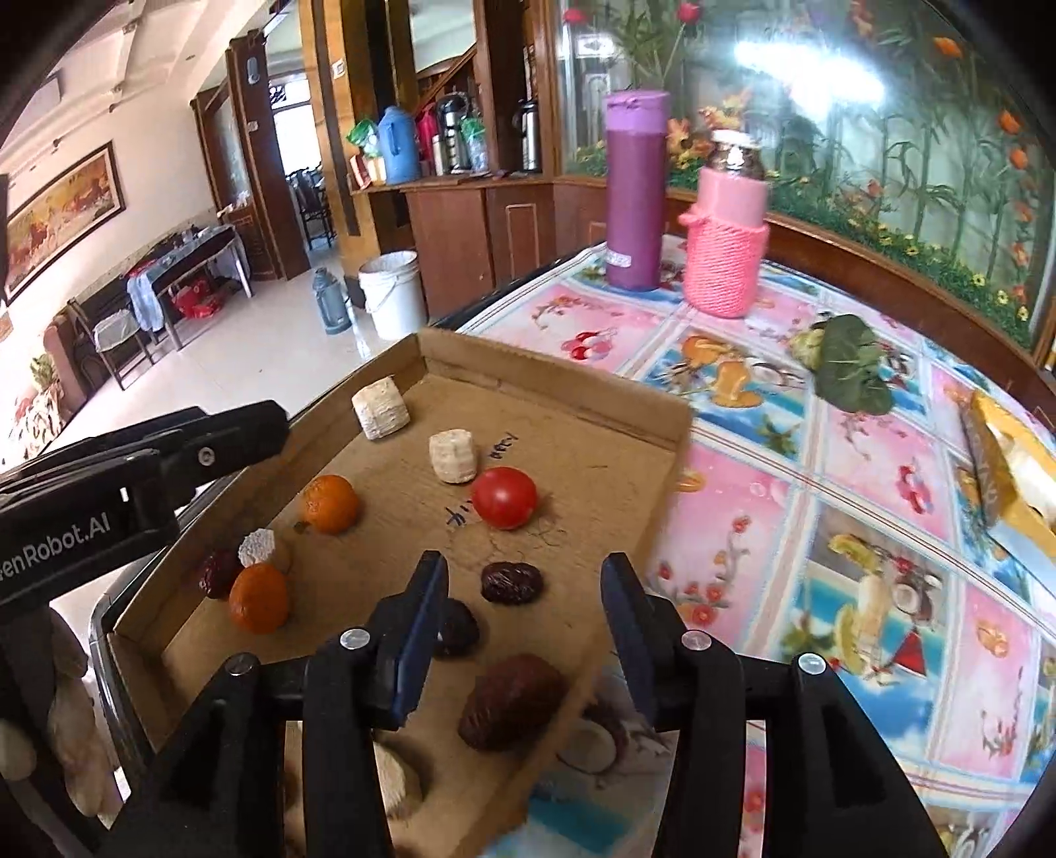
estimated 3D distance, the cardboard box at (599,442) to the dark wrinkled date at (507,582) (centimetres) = 11.1
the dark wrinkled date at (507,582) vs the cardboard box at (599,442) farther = cardboard box
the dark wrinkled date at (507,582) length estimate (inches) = 1.1
